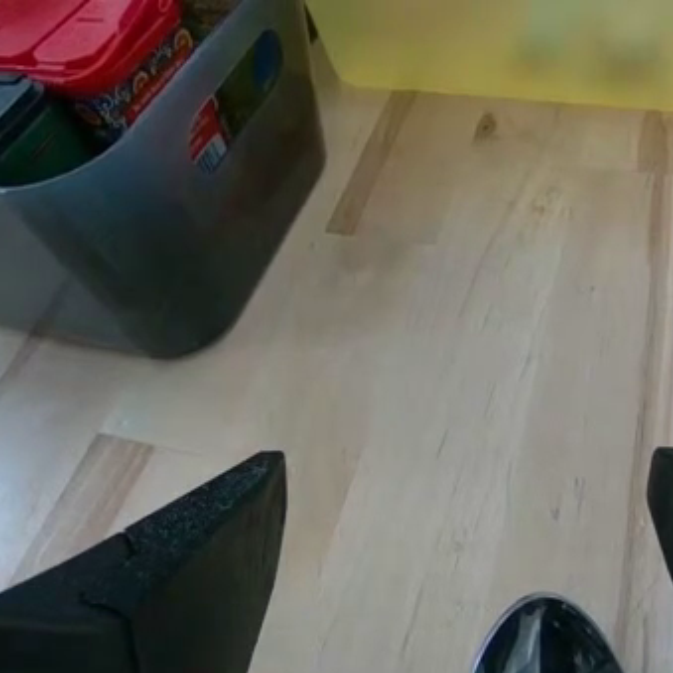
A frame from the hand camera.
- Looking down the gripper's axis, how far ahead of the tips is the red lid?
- 9.6 cm or so.
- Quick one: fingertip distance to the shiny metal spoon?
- 5.0 cm, roughly.
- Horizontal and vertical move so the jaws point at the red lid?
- Move 10.2 cm to the left and 7.9 cm up to align with the red lid.
